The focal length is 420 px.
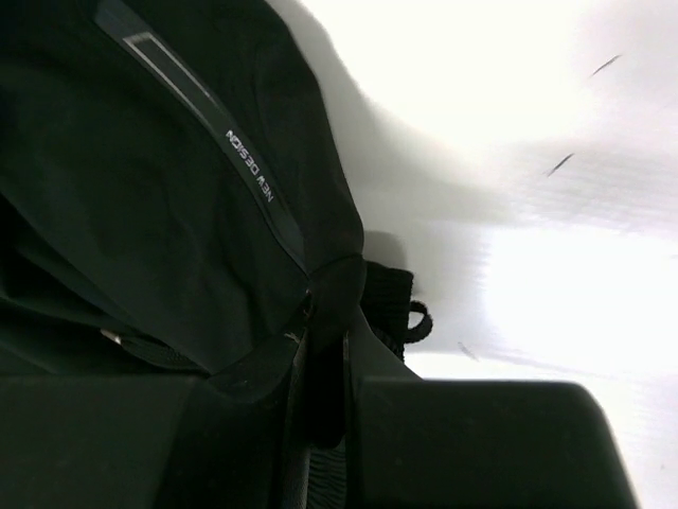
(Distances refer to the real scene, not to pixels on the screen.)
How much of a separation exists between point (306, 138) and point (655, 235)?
145 millimetres

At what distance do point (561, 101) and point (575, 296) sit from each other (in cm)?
8.4

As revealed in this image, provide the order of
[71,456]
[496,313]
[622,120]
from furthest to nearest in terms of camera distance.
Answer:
[496,313] → [622,120] → [71,456]

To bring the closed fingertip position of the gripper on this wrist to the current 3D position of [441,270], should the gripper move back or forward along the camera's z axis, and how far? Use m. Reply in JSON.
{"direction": "forward", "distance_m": 0.041}

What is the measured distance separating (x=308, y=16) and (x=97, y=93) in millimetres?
93

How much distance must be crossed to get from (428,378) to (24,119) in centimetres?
22.5

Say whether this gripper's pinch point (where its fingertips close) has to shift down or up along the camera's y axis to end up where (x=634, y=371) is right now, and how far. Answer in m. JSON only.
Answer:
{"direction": "down", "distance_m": 0.037}

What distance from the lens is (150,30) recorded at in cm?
15.5

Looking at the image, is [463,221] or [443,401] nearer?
[443,401]

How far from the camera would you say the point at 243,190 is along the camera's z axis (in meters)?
0.17

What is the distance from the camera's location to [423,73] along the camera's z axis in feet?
0.52

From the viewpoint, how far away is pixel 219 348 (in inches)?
7.70

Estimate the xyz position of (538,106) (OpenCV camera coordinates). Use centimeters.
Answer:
(7.2, -5.5, 15.6)

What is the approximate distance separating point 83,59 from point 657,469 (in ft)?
1.09

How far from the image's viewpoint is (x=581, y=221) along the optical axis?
0.17m

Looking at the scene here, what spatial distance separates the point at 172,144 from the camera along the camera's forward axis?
0.17 metres

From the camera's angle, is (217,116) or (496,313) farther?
(496,313)

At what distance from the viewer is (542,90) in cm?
15.4

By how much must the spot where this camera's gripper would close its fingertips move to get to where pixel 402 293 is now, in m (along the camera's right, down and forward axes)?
(0.028, -0.001, 0.027)

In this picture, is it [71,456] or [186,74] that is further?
[186,74]

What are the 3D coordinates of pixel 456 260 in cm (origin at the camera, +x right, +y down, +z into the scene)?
(4.8, 0.4, 18.7)

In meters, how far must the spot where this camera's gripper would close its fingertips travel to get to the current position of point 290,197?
0.04

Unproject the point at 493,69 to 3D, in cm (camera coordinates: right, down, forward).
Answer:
(5.4, -6.8, 15.4)

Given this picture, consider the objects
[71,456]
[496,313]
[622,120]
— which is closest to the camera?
[71,456]

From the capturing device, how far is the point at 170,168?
17.8 centimetres

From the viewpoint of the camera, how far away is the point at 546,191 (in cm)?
16.8

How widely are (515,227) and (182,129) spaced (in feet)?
0.48
